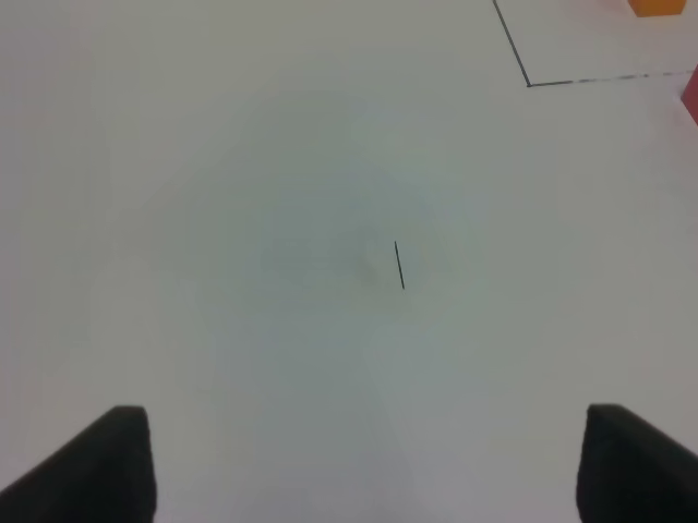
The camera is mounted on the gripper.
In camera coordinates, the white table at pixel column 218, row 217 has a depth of 0.450 m.
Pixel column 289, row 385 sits 0.376 m from the camera.
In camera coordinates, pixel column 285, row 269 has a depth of 0.423 m.
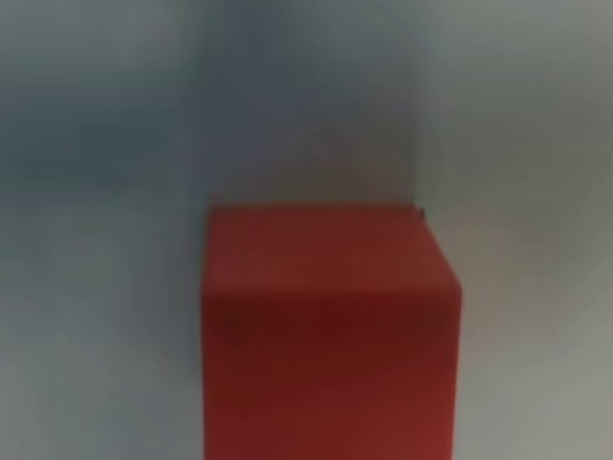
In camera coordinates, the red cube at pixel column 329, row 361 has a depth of 0.149 m.
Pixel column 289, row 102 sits 0.192 m from the camera.
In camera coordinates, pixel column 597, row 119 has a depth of 0.198 m.
